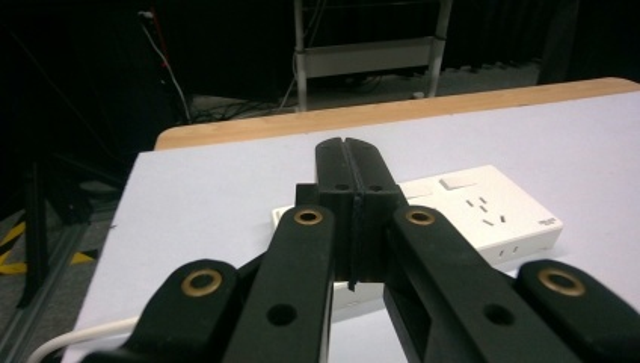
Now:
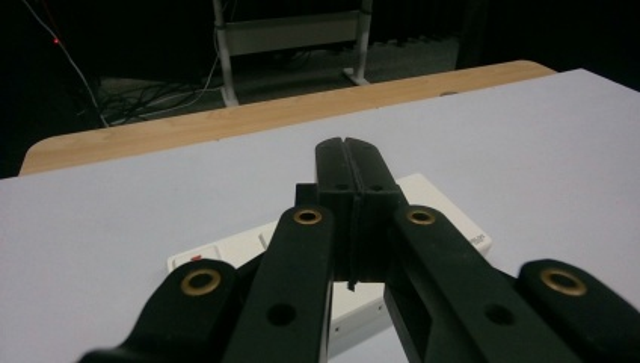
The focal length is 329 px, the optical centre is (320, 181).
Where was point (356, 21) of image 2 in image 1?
[430, 47]
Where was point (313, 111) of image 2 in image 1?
[389, 116]
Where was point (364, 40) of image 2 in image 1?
[436, 65]
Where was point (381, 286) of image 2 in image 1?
hidden
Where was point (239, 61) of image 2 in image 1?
[313, 83]
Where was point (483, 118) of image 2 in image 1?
[562, 127]
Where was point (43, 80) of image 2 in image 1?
[153, 94]
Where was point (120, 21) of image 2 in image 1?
[215, 47]
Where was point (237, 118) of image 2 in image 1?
[322, 119]
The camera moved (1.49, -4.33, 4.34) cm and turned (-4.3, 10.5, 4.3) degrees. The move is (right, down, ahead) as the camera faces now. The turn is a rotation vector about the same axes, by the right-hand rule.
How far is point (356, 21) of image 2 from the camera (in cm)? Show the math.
Same point in image 1: (430, 47)
Lens distortion: small
With the camera's turn undone = (430, 47) rotated by (4.3, -10.5, -4.3) degrees = (358, 18)
Disparity in y = 18 - 21 = -3 px, too small to triangulate
Depth by eye ≈ 191.0 cm
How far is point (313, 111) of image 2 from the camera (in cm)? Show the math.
Same point in image 1: (389, 116)
Lens distortion: small
With the camera's turn undone = (389, 116) rotated by (4.3, -10.5, -4.3) degrees = (322, 89)
Disparity in y = 89 - 111 = -22 px
Pixels from centre = 89 - 181 = -92 px
Depth = (focal length * move down - pixels from centre * move ahead) / disparity = (329 * (-4.33) - (-92) * 4.34) / (-22) = (-1424.57 - (-399.28)) / (-22) = -1025.29 / (-22) = 46.6 cm
